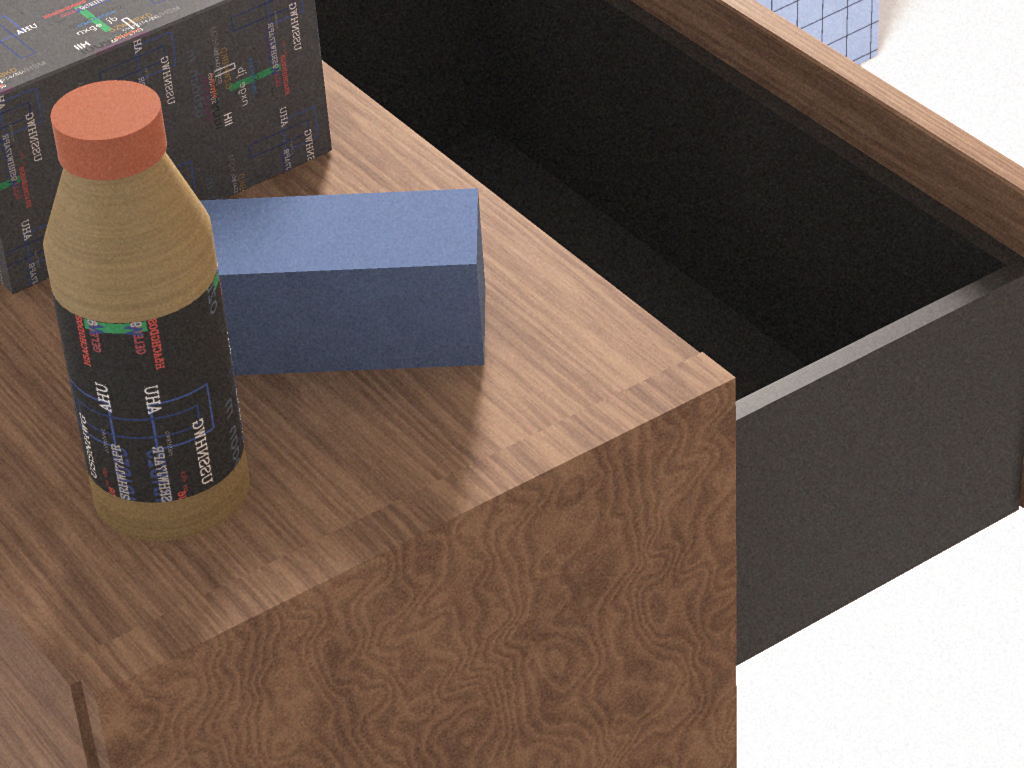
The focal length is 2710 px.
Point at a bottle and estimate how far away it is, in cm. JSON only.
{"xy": [142, 320], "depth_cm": 75.3}
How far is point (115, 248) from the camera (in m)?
0.742
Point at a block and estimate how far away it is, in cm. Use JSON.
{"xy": [351, 280], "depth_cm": 84.1}
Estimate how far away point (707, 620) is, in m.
0.904
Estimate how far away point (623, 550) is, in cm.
85.9
